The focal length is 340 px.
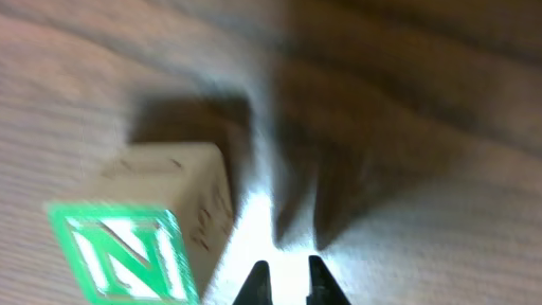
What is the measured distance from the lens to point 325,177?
0.092 metres

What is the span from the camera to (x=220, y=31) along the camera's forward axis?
81mm

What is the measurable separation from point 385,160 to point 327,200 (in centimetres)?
1.9

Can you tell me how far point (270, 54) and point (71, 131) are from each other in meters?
0.063

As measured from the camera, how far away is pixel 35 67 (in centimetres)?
9.3

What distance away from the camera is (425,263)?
0.318 feet

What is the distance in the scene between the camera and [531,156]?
3.13 inches

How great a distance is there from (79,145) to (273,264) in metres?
0.068

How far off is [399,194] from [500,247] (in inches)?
1.26

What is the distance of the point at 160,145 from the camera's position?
0.313ft

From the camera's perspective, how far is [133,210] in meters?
0.069

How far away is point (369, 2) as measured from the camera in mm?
73

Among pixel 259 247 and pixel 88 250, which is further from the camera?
pixel 259 247

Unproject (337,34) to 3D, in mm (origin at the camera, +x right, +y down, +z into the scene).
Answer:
(15, -26, 77)

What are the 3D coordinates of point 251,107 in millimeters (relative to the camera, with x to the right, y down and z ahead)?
(-5, -11, 87)

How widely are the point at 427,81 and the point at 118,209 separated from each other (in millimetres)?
72

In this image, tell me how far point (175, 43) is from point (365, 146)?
0.053 m

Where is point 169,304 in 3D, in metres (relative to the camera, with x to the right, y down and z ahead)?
(-0.023, 0.035, 0.079)

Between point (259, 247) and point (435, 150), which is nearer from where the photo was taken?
point (435, 150)

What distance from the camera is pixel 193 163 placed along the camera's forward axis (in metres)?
0.085

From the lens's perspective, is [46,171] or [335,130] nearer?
[335,130]
